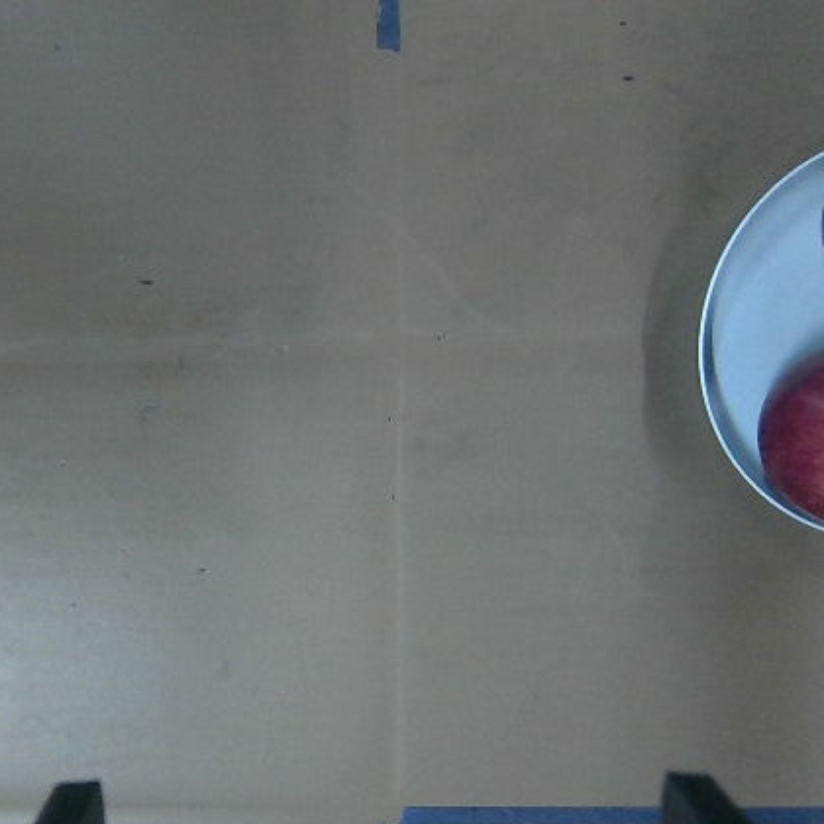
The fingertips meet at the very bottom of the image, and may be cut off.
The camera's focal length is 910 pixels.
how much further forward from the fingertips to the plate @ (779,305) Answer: 272mm ahead.
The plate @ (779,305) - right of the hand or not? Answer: yep
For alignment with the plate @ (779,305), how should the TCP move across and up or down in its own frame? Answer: Go 201mm right and 108mm up.
